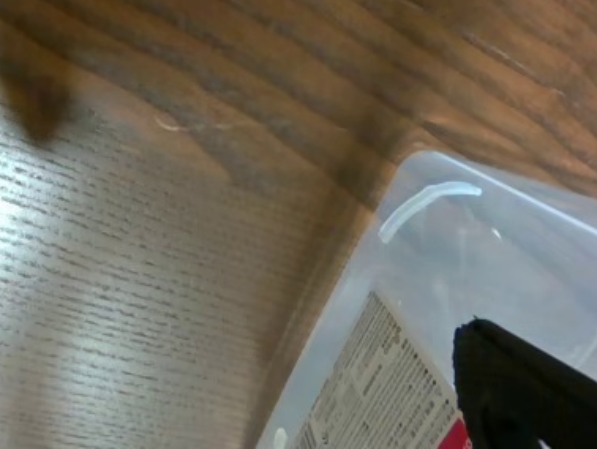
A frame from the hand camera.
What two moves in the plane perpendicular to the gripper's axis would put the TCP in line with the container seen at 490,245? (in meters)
0.100 m to the right, 0.039 m down.
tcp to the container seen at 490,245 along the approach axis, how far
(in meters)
Approximately 0.088 m.
